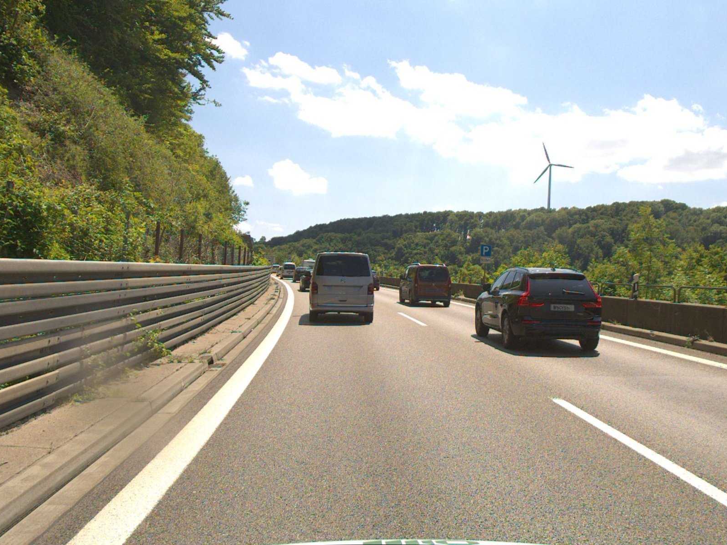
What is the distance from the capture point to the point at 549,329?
13.5m

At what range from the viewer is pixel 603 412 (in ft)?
26.5

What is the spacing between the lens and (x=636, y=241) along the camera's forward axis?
1188 inches

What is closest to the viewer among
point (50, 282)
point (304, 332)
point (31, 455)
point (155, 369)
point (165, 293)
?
point (31, 455)

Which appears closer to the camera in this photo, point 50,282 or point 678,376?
point 50,282

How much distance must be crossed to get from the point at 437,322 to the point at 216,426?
15049mm

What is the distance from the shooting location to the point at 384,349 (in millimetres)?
14168

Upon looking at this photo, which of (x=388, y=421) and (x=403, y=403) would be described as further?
(x=403, y=403)

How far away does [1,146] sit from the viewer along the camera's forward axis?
606 inches

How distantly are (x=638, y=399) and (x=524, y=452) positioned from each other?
3470 mm

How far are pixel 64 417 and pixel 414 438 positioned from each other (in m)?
3.21

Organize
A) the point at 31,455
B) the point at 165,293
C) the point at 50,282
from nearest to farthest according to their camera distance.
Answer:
the point at 31,455 → the point at 50,282 → the point at 165,293

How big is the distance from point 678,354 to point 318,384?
26.3 feet

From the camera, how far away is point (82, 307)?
7749 mm

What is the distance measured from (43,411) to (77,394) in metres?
0.83

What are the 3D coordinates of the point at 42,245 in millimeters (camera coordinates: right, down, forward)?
(-3879, -308, 8982)

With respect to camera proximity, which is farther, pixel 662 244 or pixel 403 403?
pixel 662 244

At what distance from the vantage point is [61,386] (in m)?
7.30

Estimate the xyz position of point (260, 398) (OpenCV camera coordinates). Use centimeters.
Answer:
(-122, 142, 878)

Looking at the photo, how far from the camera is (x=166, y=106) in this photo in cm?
4389

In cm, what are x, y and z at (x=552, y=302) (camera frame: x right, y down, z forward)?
(355, 54, 1369)

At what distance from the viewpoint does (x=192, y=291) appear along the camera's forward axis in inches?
536

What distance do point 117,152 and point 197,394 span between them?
15.2 meters
